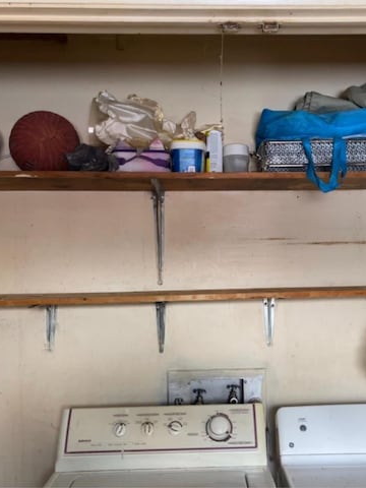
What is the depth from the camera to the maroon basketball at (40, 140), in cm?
141.2
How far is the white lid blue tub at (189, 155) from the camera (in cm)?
136.9
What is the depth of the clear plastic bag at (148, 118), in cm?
148.6
